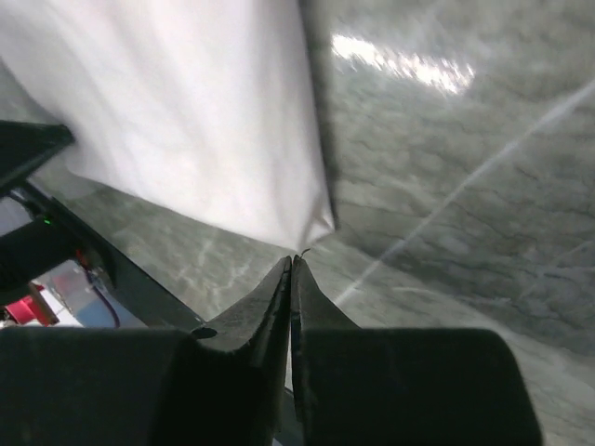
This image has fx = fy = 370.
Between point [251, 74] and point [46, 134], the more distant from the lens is point [46, 134].
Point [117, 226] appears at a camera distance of 34.6 centimeters.
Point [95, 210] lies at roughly 36.3 centimeters from the camera.
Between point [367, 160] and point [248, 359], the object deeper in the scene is point [367, 160].
